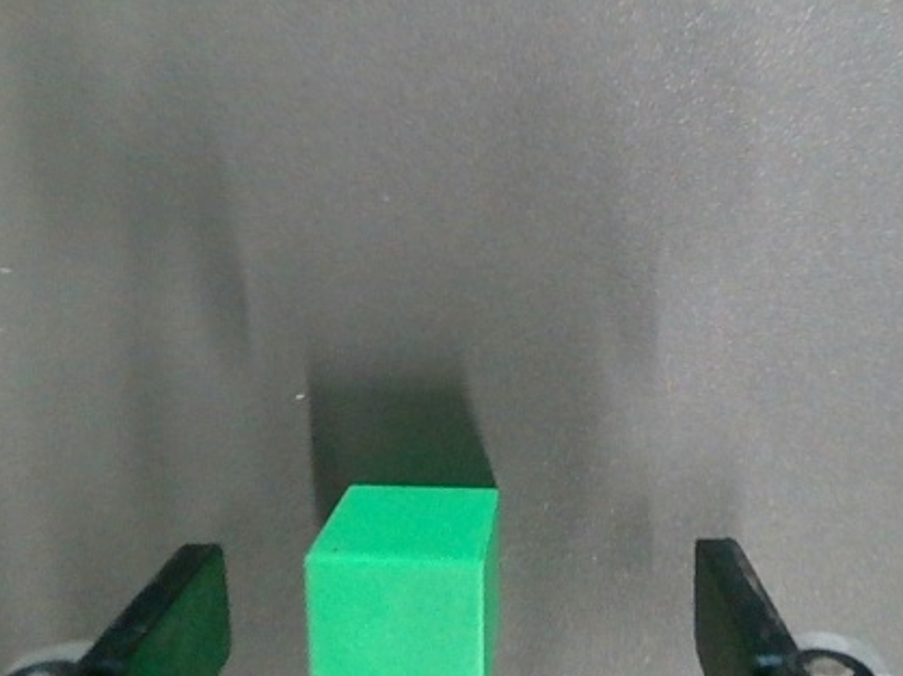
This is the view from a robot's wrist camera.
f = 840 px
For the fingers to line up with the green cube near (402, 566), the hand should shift 1.1 cm left.
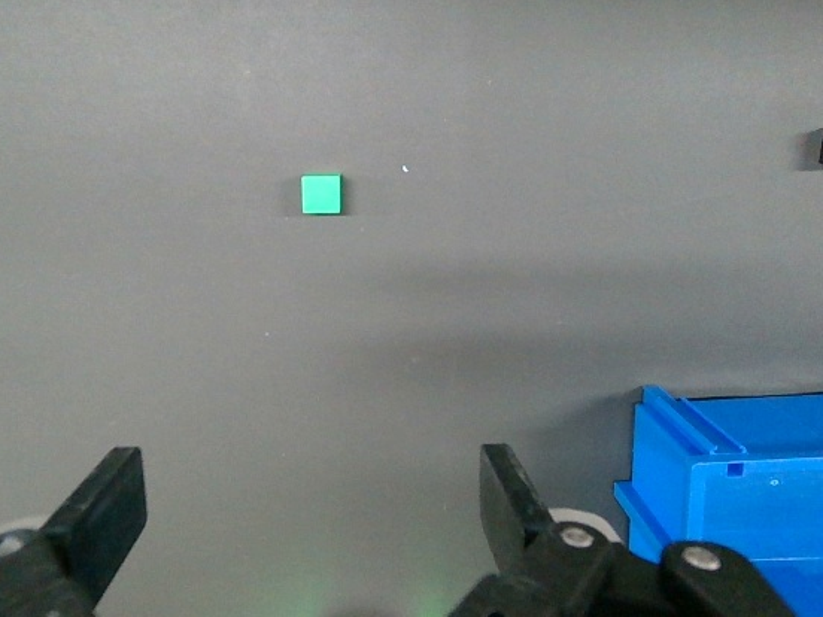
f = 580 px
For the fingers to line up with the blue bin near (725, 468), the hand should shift 31.5 cm right.
